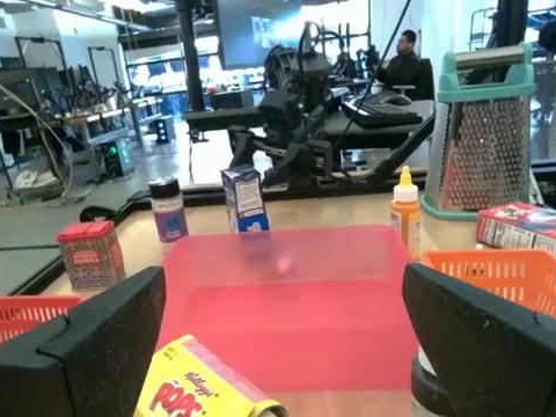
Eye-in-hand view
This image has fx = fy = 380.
Q: Does the TCP fall short of the yellow carton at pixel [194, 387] after 1.1cm along its heading? Answer in JSON.
A: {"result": true}
Q: Does the TCP fall short of the yellow squeeze bottle after 20cm along its heading? Answer in JSON.
A: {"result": true}
Q: Is the yellow carton left or right of the robot hand? Answer in JSON.
A: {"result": "left"}
Q: Which way is the yellow squeeze bottle from the gripper, left or right? Answer in JSON.
A: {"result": "right"}
Q: by how far is the yellow carton above or below the gripper axis in the wrist cam image
Measure in centimetres. Answer in JSON. Count down as positive.
A: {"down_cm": 6.4}
